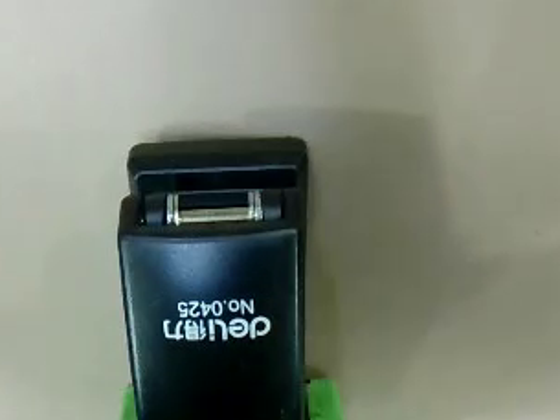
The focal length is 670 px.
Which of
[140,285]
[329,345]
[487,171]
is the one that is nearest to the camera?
[140,285]

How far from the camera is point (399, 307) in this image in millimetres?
137

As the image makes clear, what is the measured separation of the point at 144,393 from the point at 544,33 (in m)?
0.090

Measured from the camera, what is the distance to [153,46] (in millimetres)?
117

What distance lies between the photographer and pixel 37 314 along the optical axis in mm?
152

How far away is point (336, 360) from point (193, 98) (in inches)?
2.61

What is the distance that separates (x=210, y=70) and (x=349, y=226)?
1.57 inches

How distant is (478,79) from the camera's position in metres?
0.113

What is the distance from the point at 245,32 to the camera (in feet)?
0.373

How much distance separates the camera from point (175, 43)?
11.6 centimetres

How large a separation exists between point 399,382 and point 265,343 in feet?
0.190

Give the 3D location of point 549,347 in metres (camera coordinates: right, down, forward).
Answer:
(0.060, 0.029, 0.137)

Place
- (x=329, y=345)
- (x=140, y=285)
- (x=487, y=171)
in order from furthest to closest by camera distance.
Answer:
1. (x=329, y=345)
2. (x=487, y=171)
3. (x=140, y=285)

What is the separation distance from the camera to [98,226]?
0.449 ft

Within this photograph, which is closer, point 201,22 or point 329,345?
point 201,22

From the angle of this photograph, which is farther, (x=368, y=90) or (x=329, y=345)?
(x=329, y=345)

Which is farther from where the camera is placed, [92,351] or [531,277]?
[92,351]

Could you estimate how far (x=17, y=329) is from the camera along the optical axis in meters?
0.155

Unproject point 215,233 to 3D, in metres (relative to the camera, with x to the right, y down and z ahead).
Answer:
(-0.009, 0.003, 0.096)

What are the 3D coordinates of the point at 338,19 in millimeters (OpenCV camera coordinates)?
(10, -33, 111)

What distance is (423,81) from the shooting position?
11.4cm
